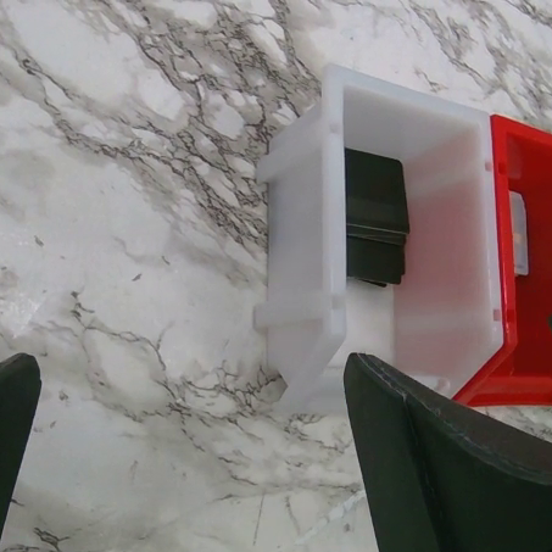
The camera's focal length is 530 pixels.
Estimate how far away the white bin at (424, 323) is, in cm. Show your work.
Physical size ≈ 13.1 cm
Opposite edges: (269, 242), (496, 231)
Apparent size = √((496 − 269)² + (242 − 231)²) = 227 px
Depth = focal length × physical size ÷ apparent size = 530 × 13.1 ÷ 227 = 30.6 cm
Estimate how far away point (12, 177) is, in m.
0.273
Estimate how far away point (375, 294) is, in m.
0.360
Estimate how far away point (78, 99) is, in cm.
29.2
